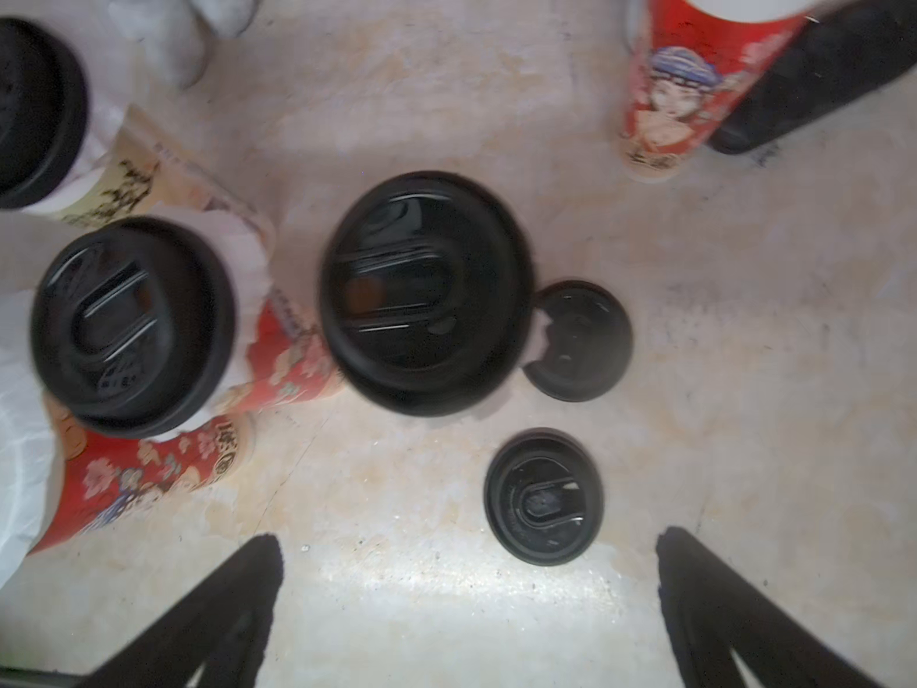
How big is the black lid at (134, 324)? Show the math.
Real size ≈ 8.4 cm
Edges: (61, 251), (208, 398)
Size in pixels = √((208 − 61)² + (398 − 251)²) = 208 px
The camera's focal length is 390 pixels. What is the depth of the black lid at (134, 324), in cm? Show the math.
Depth = focal length × real size ÷ size in pixels = 390 × 8.4 ÷ 208 = 15.8 cm
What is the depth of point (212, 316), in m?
0.166
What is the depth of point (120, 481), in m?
0.218
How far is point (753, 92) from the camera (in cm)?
28.7
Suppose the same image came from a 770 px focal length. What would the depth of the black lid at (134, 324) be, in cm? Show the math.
Depth = focal length × real size ÷ size in pixels = 770 × 8.4 ÷ 208 = 31.1 cm
